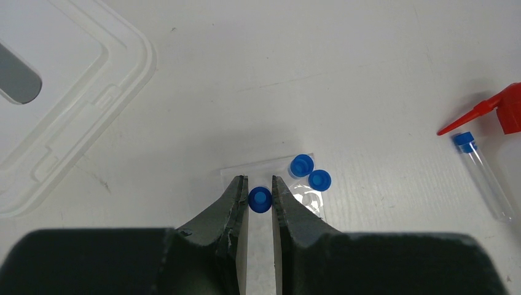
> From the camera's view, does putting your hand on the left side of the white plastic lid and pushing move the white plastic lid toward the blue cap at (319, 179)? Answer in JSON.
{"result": "yes"}
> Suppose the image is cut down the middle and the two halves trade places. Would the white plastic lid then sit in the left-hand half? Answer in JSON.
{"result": "no"}
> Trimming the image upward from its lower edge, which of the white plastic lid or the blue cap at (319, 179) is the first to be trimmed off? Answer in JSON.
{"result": "the blue cap"}
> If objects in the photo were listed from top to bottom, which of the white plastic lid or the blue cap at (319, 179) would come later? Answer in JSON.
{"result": "the blue cap"}
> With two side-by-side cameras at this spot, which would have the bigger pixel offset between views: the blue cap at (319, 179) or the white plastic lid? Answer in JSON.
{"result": "the blue cap"}
